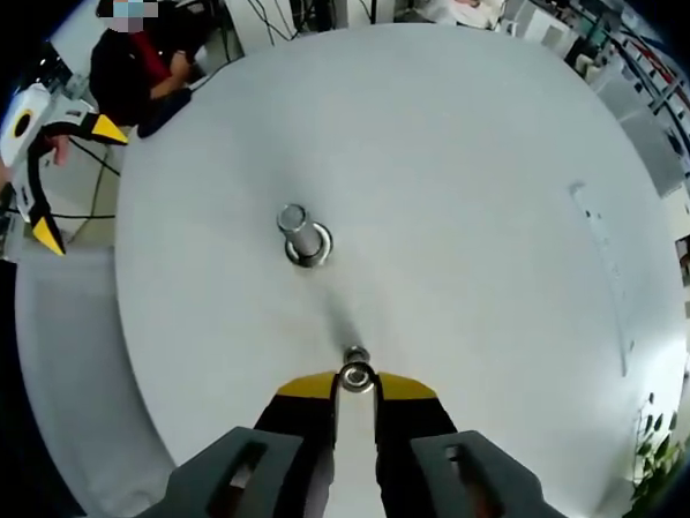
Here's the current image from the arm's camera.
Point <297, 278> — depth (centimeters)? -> 19 cm.
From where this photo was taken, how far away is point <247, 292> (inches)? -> 8 in.
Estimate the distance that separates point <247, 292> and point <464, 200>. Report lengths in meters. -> 0.21 m.
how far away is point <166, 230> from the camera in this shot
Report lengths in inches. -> 8 in.
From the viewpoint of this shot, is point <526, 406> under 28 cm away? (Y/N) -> Y.
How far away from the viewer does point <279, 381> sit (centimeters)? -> 17 cm.
